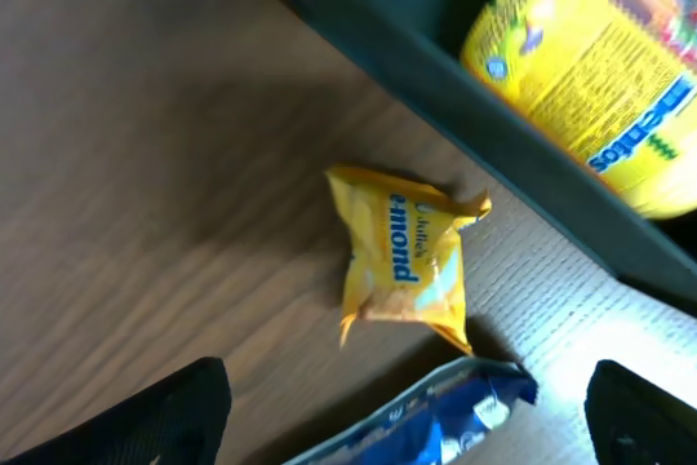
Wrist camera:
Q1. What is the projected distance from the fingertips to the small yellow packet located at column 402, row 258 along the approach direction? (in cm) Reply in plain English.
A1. The fingertips would draw even with the small yellow packet located at column 402, row 258 after a forward move of 5.8 centimeters.

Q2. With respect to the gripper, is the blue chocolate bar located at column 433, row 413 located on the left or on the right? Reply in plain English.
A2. From the hand's current position, the blue chocolate bar located at column 433, row 413 is to the right.

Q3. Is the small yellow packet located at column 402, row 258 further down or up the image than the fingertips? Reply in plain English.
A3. In the image, the small yellow packet located at column 402, row 258 appears further up.

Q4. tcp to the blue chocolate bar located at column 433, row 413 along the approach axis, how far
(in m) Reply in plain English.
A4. The gripper's remaining advance to be level with the blue chocolate bar located at column 433, row 413 is 0.048 meters.

